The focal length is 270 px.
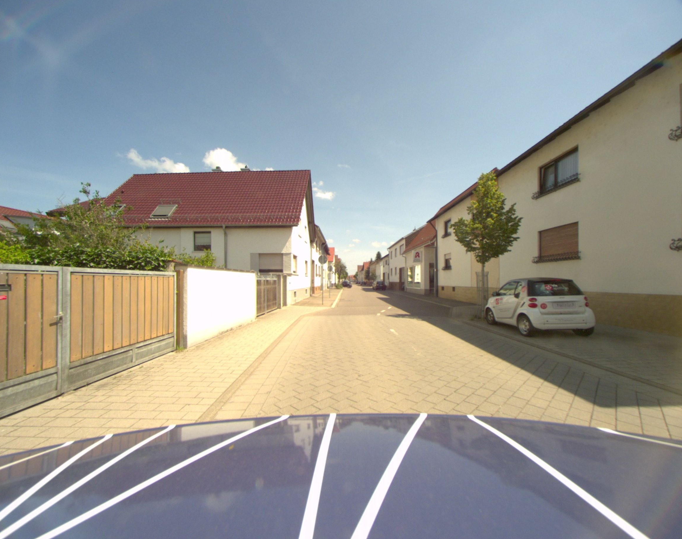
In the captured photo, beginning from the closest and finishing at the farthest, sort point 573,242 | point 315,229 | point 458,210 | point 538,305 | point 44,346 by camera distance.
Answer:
point 44,346 < point 538,305 < point 573,242 < point 458,210 < point 315,229

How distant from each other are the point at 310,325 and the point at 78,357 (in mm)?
6673

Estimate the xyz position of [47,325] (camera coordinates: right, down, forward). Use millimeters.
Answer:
(-3603, 690, 3166)

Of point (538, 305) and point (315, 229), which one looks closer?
point (538, 305)

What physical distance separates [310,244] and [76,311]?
21.7 m

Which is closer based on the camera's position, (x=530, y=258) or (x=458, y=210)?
(x=530, y=258)

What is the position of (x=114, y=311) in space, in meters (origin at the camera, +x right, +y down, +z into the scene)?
(-3.59, 0.67, 4.12)

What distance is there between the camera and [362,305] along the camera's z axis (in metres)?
17.5

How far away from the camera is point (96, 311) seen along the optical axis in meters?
3.81

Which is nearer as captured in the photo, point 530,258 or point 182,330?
point 182,330

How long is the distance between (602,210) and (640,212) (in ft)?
3.79

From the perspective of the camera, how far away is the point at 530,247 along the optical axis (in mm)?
12260

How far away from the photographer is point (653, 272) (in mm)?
7465

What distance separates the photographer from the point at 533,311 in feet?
22.8

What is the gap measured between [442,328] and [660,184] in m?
6.68

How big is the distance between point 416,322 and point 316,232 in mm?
17540

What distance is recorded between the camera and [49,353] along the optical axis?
10.5 ft

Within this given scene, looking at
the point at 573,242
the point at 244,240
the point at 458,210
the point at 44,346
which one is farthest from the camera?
the point at 458,210

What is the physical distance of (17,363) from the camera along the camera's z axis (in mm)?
2875

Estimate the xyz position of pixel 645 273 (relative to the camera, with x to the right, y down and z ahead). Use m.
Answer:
(8.38, 0.13, 7.63)

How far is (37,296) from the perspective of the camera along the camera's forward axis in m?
3.10

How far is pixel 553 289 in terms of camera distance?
22.9 ft

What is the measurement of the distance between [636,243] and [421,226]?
96.7ft
